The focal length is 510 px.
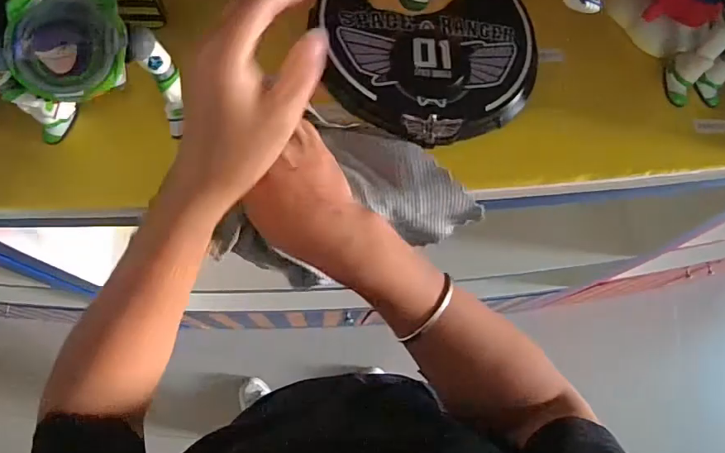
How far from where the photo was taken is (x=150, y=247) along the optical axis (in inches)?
11.04

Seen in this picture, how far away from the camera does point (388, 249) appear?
35.1 centimetres

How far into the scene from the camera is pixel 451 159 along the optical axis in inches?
15.72

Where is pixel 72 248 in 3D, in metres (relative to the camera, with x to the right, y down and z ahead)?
(-0.372, 0.037, 0.590)

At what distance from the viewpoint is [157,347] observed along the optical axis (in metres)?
0.312

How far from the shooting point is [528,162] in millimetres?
405

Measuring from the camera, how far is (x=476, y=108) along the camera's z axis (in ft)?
1.316

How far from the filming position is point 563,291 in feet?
3.698

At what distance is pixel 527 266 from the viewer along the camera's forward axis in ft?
3.028

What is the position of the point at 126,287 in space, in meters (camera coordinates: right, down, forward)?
(-0.142, 0.040, 0.290)

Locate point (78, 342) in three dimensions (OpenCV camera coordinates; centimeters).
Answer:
(-18.6, 8.4, 30.2)

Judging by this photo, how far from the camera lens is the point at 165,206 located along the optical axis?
0.272 meters
